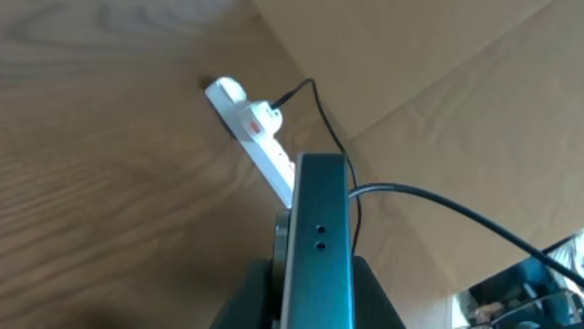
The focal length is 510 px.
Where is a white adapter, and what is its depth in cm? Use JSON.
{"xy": [253, 121], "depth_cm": 68.4}
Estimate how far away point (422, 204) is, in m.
1.081
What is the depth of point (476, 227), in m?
1.051
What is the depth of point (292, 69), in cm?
109.8
